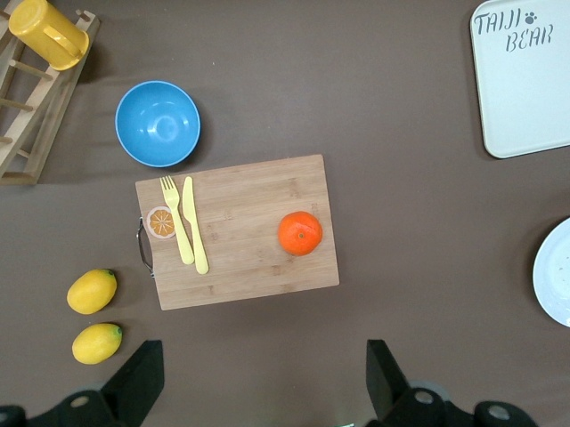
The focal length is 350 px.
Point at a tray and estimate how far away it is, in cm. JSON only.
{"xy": [244, 200], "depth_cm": 60.5}
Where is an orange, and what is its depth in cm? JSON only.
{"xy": [299, 233], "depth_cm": 55.5}
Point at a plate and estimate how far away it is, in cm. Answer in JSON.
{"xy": [550, 273], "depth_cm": 64.3}
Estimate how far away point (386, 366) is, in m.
0.12
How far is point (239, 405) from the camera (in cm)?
66.4
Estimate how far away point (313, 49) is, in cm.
58.8
